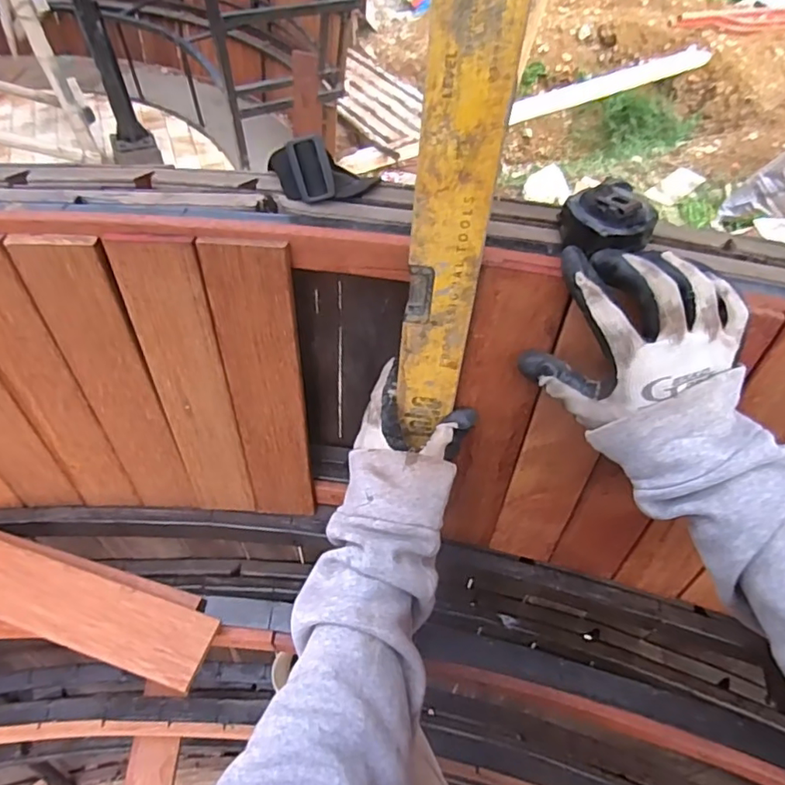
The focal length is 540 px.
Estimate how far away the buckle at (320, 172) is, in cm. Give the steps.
Opposite edges: (283, 145), (359, 197)
True span ≈ 7.0 cm
Span in the image = √((359 - 283)² + (197 - 145)²) = 92 px
Depth = focal length × true span / span in the image = 540 × 7.0 / 92 = 41.1 cm
